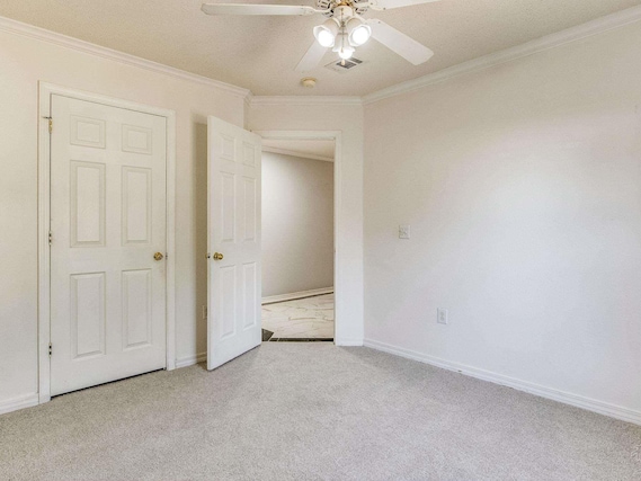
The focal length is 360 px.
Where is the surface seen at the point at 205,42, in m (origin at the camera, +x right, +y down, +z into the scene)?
(-0.76, -1.33, 2.47)

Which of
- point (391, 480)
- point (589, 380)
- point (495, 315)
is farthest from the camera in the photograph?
point (495, 315)

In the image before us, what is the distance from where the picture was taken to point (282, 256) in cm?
606

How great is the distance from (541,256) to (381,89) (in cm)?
194

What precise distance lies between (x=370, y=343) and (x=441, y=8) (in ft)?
8.90

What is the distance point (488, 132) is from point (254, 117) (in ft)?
6.91

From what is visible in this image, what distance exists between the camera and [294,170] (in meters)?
6.17

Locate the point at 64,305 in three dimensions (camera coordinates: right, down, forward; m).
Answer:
(-1.71, 0.44, 2.51)

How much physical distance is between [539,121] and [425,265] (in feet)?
4.39

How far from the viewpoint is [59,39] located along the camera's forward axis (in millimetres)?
2453

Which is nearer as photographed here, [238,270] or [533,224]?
[533,224]

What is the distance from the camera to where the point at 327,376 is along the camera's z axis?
2.77 m

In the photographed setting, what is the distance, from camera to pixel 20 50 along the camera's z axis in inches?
92.7

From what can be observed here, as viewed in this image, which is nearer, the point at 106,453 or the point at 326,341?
the point at 106,453

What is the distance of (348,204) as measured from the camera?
352cm

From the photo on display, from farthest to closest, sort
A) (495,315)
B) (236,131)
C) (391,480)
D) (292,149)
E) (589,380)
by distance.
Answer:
(292,149) → (236,131) → (495,315) → (589,380) → (391,480)

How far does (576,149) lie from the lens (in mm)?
2246

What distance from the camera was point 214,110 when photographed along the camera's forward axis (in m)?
3.22

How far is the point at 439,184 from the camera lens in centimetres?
294

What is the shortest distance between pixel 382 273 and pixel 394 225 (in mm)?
458

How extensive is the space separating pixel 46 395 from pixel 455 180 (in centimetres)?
323

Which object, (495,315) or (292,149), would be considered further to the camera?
(292,149)

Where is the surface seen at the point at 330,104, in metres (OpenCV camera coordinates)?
(0.10, -1.30, 3.48)
